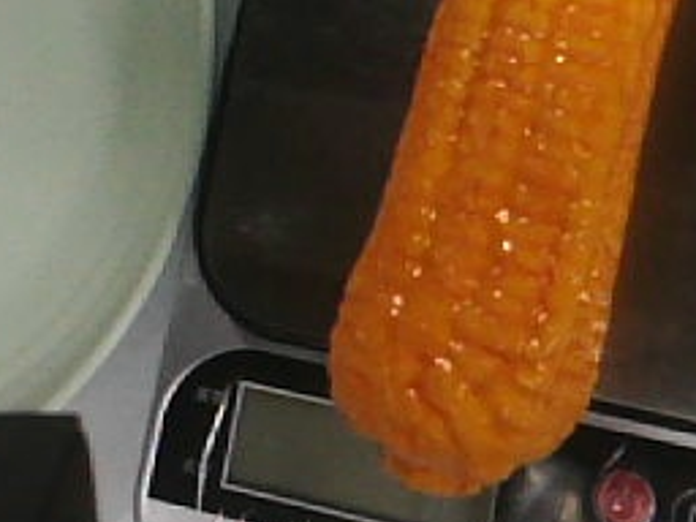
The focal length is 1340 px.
the surface at [246, 31] camera distance ... 26cm
distance from camera to the surface at [583, 33] ... 21cm
distance the surface at [642, 254] to the surface at [69, 297] ... 13cm
sensor-to-surface at [642, 254] distance ... 24cm
the surface at [463, 422] z-depth ... 21cm
the surface at [409, 213] z-depth ... 21cm
camera range to the surface at [588, 420] ... 26cm
